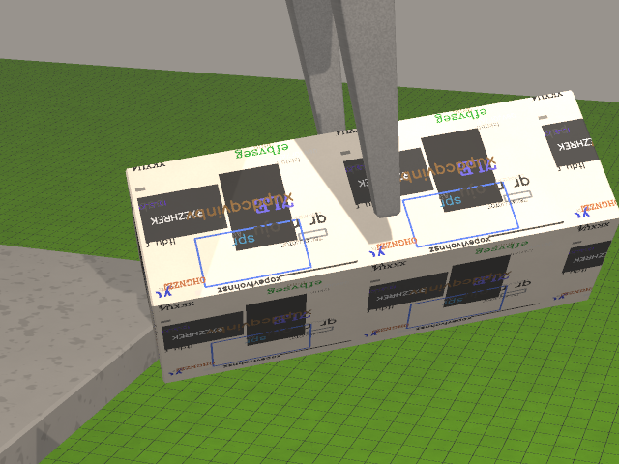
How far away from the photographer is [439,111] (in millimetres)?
4970

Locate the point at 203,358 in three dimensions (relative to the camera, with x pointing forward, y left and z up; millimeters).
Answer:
(640, 47, -57)

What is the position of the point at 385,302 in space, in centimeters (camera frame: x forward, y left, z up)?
(63.3, -3.4, -3.1)

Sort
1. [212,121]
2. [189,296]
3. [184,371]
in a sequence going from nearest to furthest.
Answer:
[189,296], [184,371], [212,121]

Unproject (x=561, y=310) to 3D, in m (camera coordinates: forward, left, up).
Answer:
(3.146, -0.555, -0.174)

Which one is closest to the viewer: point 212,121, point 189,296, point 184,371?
point 189,296

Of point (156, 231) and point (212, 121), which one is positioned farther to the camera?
point (212, 121)

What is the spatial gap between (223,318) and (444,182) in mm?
113

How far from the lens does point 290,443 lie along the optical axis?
2533 millimetres

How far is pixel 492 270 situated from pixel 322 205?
3.23 inches

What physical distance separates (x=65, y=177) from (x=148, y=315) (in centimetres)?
325.3

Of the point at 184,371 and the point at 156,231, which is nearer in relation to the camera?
the point at 156,231

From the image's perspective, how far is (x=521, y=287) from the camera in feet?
2.141

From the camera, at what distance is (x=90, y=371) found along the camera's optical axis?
2.962 ft

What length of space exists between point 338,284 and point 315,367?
2.256 m

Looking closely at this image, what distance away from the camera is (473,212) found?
61.5cm

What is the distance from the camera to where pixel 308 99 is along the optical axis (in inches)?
203.33

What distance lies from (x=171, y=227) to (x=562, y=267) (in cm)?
17.7

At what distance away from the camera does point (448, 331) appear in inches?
119.47

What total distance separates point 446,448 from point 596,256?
1.910 metres

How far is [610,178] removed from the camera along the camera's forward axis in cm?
415.8

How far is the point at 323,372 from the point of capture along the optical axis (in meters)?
2.828
